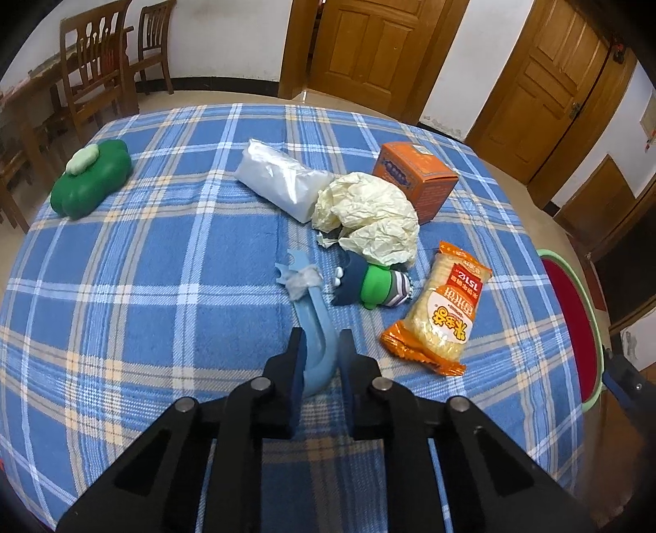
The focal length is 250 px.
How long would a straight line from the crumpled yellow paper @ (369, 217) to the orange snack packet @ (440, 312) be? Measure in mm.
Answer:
65
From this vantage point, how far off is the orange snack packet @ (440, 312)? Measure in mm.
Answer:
126
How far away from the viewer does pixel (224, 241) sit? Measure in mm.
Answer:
150
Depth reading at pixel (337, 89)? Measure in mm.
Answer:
1548
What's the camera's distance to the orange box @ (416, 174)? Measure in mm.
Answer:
142
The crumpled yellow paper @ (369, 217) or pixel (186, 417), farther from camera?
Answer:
crumpled yellow paper @ (369, 217)
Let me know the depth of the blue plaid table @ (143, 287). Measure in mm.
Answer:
124
